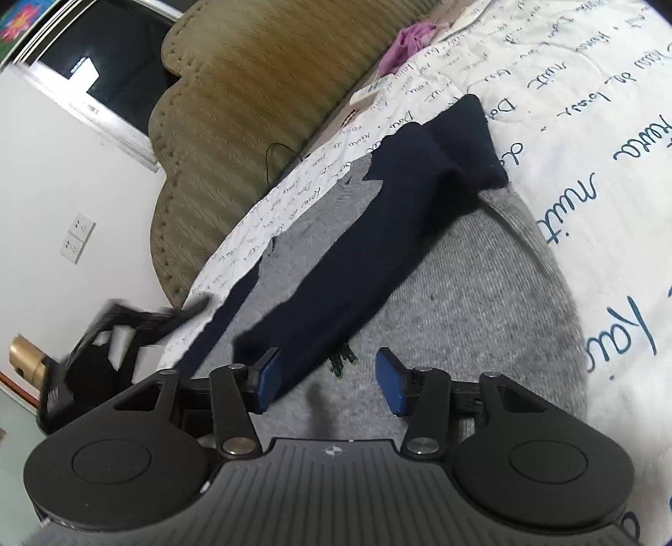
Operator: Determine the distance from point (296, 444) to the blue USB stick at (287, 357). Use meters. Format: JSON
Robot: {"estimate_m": null}
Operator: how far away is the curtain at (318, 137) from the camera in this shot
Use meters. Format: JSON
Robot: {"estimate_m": null}
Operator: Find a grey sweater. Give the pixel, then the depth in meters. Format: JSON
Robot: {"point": [462, 303], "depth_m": 0.138}
